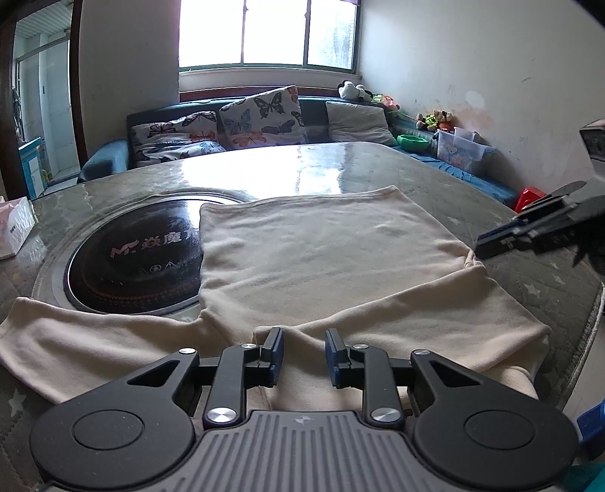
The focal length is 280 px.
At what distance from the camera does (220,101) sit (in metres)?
1.763

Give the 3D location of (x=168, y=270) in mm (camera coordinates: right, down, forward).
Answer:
(-133, 4, 254)

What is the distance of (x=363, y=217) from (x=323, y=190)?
107mm

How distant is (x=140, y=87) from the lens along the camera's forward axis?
1.465 m

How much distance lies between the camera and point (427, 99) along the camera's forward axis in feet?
6.955

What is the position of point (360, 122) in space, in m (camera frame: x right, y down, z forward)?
(0.476, -1.222, 2.150)

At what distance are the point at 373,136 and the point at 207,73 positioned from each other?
1.662 meters

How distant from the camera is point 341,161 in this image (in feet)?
1.843

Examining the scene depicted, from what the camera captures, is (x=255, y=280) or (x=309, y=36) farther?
(x=309, y=36)

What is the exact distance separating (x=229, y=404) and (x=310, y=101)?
240.0 cm

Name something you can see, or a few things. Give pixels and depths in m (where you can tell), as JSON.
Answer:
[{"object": "red stool", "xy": [529, 197]}, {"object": "cream long-sleeved shirt", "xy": [321, 246], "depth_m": 0.283}, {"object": "black cooktop", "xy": [132, 257], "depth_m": 0.267}, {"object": "tissue box", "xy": [13, 231]}, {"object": "clear storage box", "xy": [459, 150]}]

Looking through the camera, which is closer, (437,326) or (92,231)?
(437,326)

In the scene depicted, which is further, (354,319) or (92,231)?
(92,231)

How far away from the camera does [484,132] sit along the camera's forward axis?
1.740 m

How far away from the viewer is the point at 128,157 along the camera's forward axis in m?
1.454

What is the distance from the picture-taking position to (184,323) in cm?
18.3

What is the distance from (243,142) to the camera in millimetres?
1823

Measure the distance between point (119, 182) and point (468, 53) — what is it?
257.9 cm
